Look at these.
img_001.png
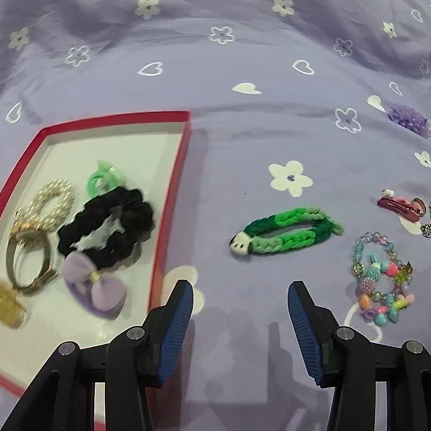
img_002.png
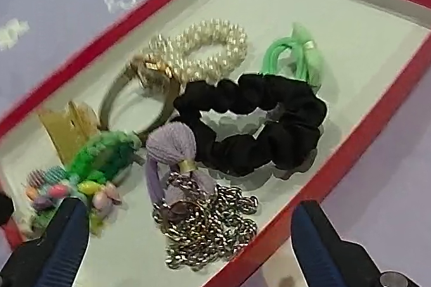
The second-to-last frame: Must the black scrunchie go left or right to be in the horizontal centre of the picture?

Right

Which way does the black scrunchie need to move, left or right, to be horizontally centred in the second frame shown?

Left

